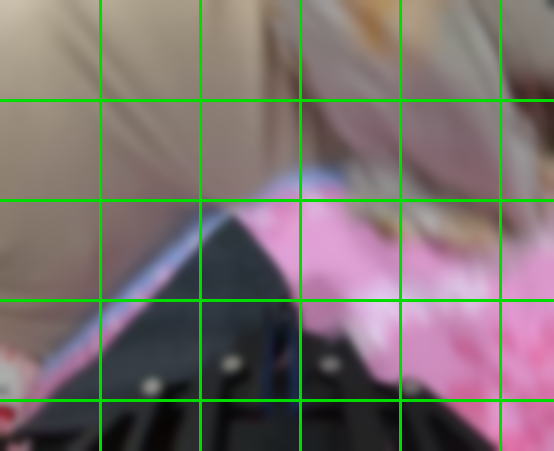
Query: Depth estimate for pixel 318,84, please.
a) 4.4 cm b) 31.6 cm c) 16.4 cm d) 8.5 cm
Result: b
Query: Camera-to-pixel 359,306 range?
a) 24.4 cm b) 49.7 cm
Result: a
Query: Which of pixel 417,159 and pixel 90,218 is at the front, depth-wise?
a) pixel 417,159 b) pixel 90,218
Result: a
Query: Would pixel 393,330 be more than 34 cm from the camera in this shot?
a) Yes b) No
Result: b
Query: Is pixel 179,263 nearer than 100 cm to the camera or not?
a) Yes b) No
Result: a
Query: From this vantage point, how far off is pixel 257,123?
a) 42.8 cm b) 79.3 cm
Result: a
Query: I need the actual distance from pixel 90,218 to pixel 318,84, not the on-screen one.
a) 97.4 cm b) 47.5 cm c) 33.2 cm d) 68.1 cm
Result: b
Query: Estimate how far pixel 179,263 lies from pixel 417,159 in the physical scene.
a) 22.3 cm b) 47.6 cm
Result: b
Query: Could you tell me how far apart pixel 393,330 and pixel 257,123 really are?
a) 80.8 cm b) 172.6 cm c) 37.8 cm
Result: c
